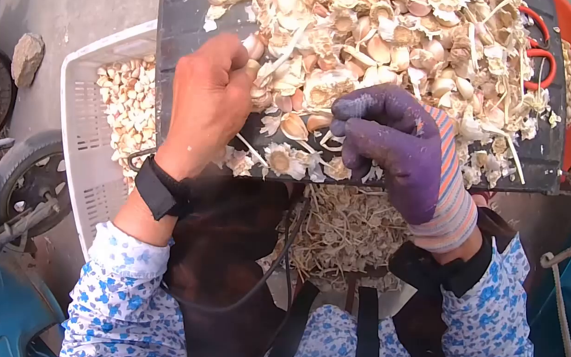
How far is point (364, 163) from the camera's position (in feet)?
0.731

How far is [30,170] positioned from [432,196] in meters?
0.934

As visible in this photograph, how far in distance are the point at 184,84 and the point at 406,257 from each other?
25.3 centimetres

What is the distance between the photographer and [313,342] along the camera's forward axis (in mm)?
339

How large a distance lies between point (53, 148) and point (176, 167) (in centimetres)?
70.5

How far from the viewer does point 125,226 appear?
8.16 inches

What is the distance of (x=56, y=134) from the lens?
1.964 feet

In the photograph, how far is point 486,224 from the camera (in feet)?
1.042

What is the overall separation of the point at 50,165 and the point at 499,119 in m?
1.062

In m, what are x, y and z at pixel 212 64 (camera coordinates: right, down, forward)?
(-0.055, -0.087, 0.200)

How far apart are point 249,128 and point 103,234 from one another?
0.182 m

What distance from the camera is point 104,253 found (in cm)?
19.8

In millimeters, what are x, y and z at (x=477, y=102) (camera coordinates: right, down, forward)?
(199, -73, 235)

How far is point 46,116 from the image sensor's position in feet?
2.830

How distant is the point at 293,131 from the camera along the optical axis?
0.277 m

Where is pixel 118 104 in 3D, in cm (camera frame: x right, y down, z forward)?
(-39.9, -17.6, 58.1)

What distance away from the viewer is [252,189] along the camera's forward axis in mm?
497
